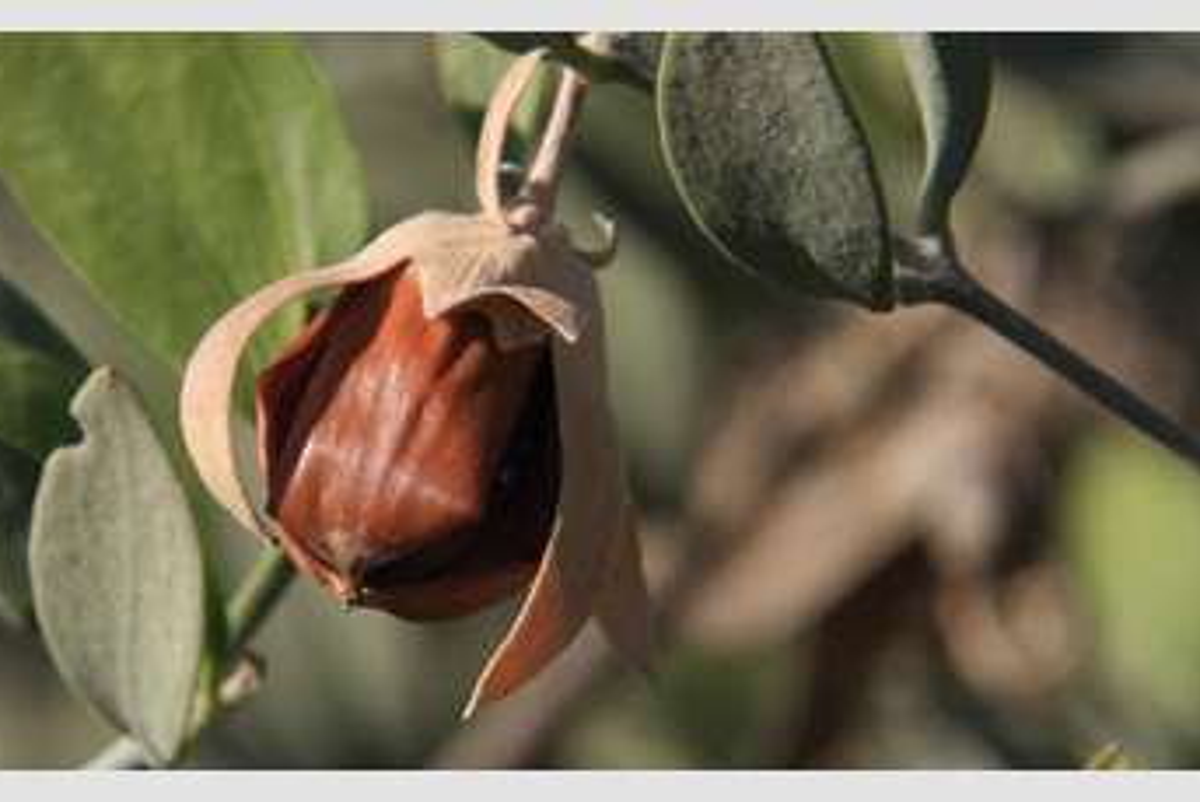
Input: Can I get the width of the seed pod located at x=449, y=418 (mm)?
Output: Roughly 18 mm
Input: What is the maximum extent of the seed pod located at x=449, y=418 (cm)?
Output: Roughly 2.7 cm
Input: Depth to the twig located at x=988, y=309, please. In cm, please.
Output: Roughly 9.6 cm
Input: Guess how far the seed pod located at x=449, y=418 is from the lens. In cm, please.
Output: Roughly 9.2 cm
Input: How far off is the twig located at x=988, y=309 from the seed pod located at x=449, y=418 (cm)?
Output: Roughly 2.5 cm
